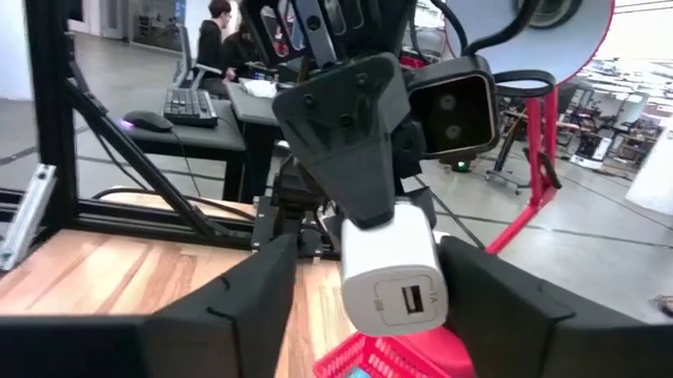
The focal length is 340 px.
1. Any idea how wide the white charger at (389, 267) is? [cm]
2.8cm
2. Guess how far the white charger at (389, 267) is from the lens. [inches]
3.7in
